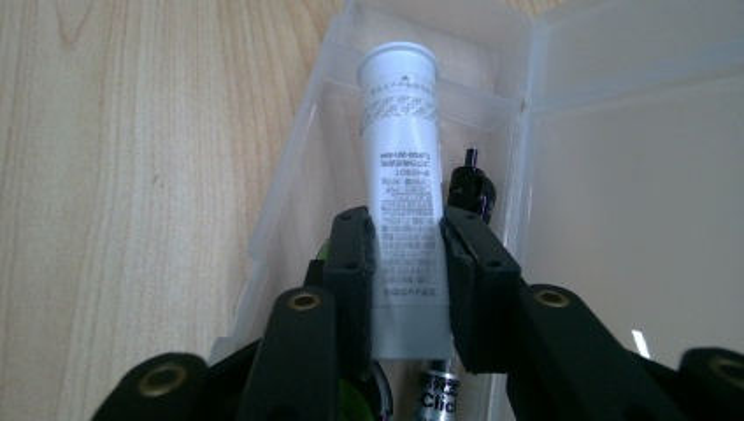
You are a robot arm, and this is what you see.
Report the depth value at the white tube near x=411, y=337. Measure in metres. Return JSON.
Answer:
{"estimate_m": 0.075}
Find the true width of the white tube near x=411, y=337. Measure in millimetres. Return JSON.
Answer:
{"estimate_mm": 15}
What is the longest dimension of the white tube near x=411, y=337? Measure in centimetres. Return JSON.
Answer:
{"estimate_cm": 7.0}
